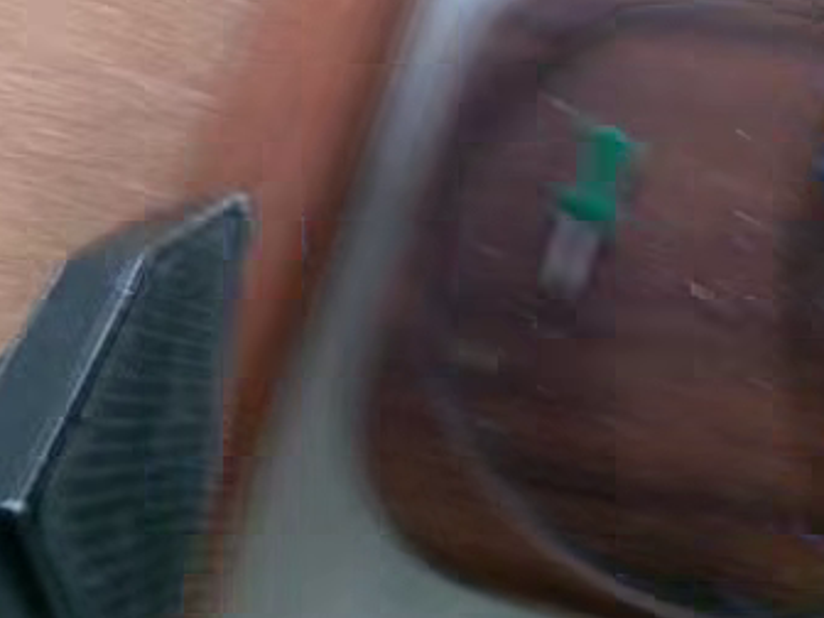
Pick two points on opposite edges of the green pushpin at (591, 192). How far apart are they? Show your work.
Actual size ≈ 2.8 cm
Edges: (561, 297), (611, 125)
Size in the image = sqrt((611 - 561)^2 + (297 - 125)^2) = 179 px
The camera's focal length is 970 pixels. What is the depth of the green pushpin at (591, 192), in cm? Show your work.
Distance from the camera = focal length * actual size / size in the image = 970 * 2.8 / 179 = 15.2 cm
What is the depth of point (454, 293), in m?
0.14
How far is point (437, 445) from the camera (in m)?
0.13
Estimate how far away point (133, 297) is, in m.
0.07
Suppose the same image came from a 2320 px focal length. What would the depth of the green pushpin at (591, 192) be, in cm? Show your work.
Distance from the camera = focal length * actual size / size in the image = 2320 * 2.8 / 179 = 36.3 cm
